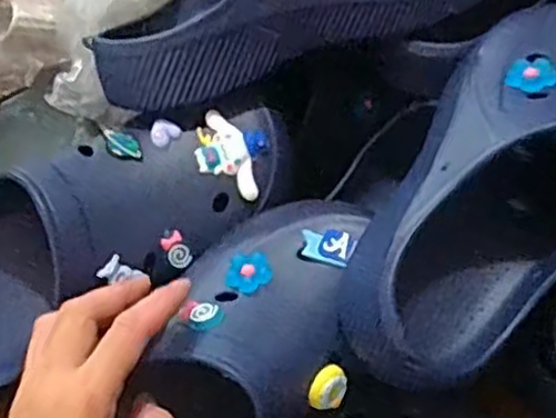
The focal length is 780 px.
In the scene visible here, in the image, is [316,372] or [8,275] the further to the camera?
[8,275]

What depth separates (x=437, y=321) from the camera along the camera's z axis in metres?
0.405

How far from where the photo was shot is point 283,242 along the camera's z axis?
0.431 m

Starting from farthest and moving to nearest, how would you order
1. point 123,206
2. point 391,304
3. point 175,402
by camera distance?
point 175,402, point 123,206, point 391,304

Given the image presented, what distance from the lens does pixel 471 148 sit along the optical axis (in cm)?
39.4

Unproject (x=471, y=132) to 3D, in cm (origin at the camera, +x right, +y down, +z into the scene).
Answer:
(9.9, -3.8, 40.1)

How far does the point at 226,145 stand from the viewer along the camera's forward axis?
474 mm

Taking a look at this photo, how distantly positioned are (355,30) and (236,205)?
0.421 feet

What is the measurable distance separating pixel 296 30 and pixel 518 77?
5.17 inches

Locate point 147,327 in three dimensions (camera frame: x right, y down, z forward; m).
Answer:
(-0.062, 0.056, 0.368)

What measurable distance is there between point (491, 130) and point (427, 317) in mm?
101

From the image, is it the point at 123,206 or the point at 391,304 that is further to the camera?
the point at 123,206

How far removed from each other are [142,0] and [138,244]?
0.525 ft

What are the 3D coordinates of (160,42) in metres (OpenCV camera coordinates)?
(-0.070, -0.098, 0.470)

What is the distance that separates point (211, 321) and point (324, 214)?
0.312ft

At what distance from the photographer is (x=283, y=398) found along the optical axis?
1.249 feet

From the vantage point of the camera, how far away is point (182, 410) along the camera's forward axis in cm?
51.8

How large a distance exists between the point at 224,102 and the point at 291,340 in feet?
0.534

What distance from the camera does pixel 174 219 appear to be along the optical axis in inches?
18.12

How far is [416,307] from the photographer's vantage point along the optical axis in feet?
1.345

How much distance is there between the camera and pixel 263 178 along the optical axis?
0.480 metres

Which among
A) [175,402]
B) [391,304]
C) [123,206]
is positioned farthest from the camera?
[175,402]

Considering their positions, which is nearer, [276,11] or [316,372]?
[316,372]
